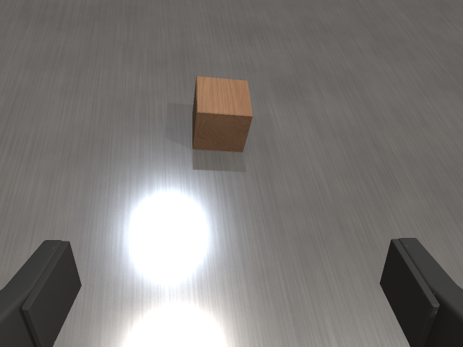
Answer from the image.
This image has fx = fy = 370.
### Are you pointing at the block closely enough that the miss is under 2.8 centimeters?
Yep.

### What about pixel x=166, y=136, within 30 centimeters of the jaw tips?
Yep.

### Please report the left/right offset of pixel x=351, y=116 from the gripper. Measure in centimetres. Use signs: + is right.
+11.4

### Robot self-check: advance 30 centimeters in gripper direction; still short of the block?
Nope.

